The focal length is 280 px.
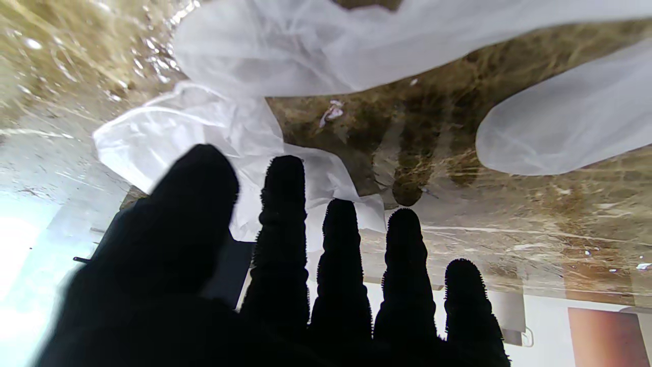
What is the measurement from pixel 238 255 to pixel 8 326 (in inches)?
83.48

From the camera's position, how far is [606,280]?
8.92 inches

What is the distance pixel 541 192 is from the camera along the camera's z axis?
121mm

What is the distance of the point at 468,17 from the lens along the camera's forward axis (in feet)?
0.20

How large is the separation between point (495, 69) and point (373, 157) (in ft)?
0.18

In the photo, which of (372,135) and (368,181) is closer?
(372,135)

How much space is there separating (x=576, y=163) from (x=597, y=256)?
0.459ft

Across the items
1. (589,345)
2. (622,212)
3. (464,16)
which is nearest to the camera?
(464,16)

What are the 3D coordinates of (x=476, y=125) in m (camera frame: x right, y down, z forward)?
(0.048, -0.021, 0.091)

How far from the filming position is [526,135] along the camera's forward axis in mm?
85

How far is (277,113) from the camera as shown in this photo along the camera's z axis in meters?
0.10

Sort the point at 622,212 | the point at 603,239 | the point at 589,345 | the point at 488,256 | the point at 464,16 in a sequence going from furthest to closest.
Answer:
1. the point at 589,345
2. the point at 488,256
3. the point at 603,239
4. the point at 622,212
5. the point at 464,16

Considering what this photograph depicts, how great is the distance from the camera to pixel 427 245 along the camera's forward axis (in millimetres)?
227

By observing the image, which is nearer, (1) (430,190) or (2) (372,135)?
(2) (372,135)

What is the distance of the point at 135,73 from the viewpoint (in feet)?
0.32

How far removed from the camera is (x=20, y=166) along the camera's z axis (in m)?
0.25

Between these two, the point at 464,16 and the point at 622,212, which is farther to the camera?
the point at 622,212

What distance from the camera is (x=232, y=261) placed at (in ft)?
1.00

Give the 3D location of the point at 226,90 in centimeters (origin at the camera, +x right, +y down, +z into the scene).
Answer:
(-3.6, -3.4, 9.7)

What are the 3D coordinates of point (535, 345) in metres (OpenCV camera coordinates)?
(0.270, 0.208, 0.362)

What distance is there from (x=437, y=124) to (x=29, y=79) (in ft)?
0.55

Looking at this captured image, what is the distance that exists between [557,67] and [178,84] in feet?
0.38

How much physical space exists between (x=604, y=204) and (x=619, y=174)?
27mm
